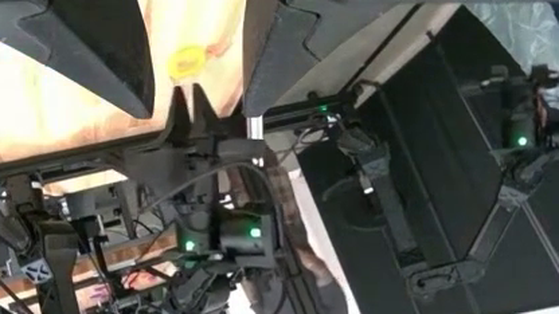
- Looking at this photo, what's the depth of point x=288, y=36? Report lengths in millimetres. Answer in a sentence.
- From the lens, point x=288, y=36 is about 68 millimetres away.
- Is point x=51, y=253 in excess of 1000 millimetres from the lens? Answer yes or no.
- no
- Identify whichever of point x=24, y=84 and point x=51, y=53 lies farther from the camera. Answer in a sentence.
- Checking point x=24, y=84 against point x=51, y=53, the farther from the camera turns out to be point x=24, y=84.
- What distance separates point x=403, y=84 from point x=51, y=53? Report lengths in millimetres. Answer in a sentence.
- From point x=403, y=84 to point x=51, y=53 it is 3200 millimetres.
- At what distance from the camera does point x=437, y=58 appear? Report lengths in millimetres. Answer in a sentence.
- Point x=437, y=58 is at a depth of 2869 millimetres.
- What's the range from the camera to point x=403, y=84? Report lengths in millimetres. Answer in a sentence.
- From the lens, point x=403, y=84 is about 3110 millimetres away.
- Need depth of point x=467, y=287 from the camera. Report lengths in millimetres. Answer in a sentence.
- As far as I can tell, point x=467, y=287 is 2899 millimetres from the camera.
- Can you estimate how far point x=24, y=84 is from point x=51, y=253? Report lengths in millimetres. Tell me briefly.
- Straight-line distance, point x=51, y=253 to point x=24, y=84: 239 millimetres.
